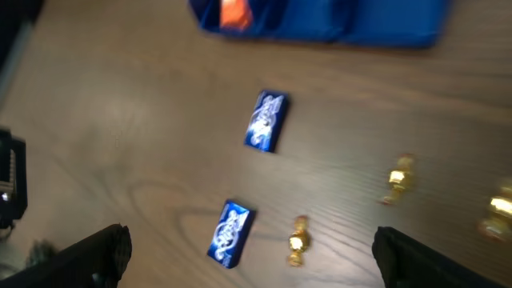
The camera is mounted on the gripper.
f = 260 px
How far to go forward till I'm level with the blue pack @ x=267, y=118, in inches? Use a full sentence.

Only counting the approach direction, the blue pack @ x=267, y=118 is forward of the fingertip plane by 9.0 inches.

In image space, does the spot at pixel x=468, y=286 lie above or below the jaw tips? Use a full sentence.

The spot at pixel x=468, y=286 appears below the jaw tips in the image.

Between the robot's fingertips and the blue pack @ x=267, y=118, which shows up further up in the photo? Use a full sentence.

In the photo, the blue pack @ x=267, y=118 appears further up.

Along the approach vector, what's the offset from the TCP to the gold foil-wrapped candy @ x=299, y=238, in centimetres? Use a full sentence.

The axial distance from the jaws to the gold foil-wrapped candy @ x=299, y=238 is 14.2 centimetres.

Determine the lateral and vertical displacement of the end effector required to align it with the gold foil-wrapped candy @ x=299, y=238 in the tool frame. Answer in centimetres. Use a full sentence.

The alignment correction needed for the gold foil-wrapped candy @ x=299, y=238 in the tool frame is 4.9 centimetres right and 16.2 centimetres down.

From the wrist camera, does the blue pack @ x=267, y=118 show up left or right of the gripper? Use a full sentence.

For alignment with the blue pack @ x=267, y=118, the direction of travel is right.

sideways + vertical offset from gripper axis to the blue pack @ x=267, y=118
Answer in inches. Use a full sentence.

To line the gripper up with the blue pack @ x=267, y=118 in its own frame, it should move 0.4 inches right and 2.0 inches down.

